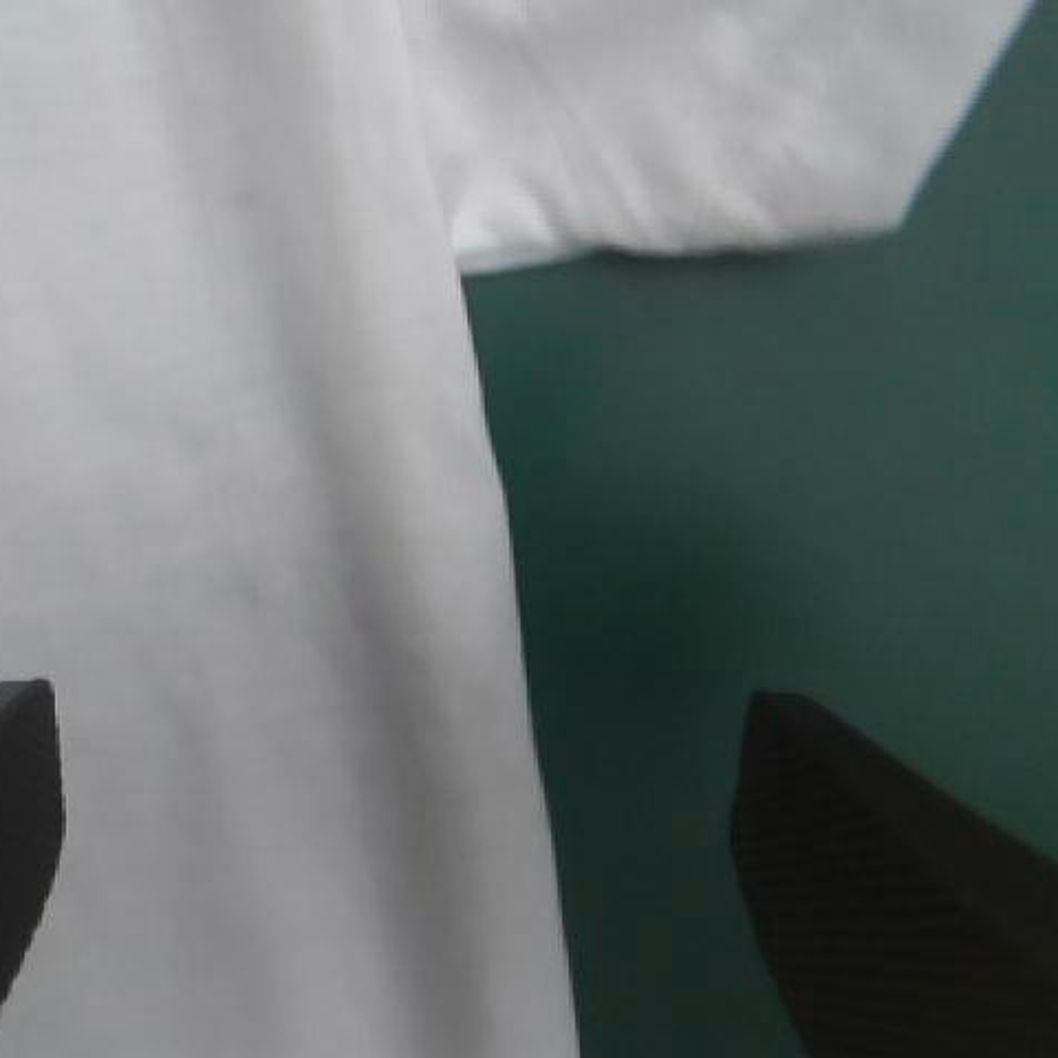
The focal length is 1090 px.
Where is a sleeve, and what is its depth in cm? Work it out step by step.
Location: (699, 133)
Edge pixels: (433, 136), (948, 136)
Apparent size = 948 - 433 = 515 px
Physical size: about 7.4 cm
Distance = focal length * physical size / apparent size = 1090 * 7.4 / 515 = 15.7 cm
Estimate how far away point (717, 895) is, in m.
0.169
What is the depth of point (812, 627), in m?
0.165
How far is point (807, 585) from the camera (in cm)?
16.4
